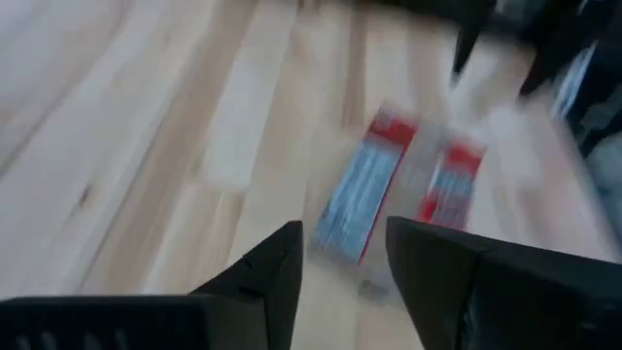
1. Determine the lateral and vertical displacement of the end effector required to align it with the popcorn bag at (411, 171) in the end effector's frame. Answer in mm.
Shift 71 mm to the right and 29 mm down.
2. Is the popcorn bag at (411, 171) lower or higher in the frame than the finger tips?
The popcorn bag at (411, 171) is higher in the frame.
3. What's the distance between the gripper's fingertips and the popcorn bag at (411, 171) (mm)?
Estimated at 172 mm.
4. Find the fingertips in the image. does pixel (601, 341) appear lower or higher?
In the image, pixel (601, 341) appears lower than the fingertips.
